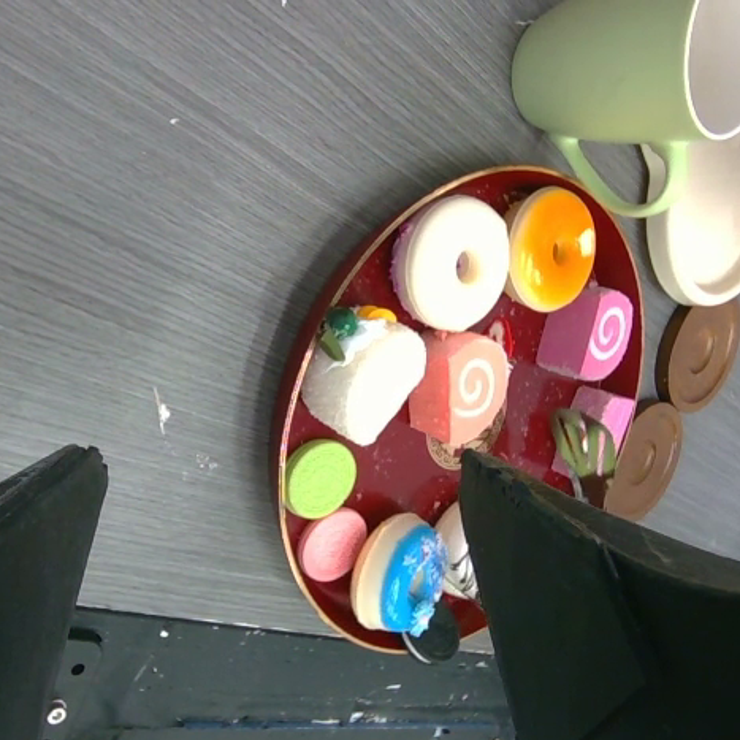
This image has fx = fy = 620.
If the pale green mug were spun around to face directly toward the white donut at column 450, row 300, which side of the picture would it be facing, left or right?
left

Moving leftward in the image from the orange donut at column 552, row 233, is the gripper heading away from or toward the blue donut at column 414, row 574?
toward

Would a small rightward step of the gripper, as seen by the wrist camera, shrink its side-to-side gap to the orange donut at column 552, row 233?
yes

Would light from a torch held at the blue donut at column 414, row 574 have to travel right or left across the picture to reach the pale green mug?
right

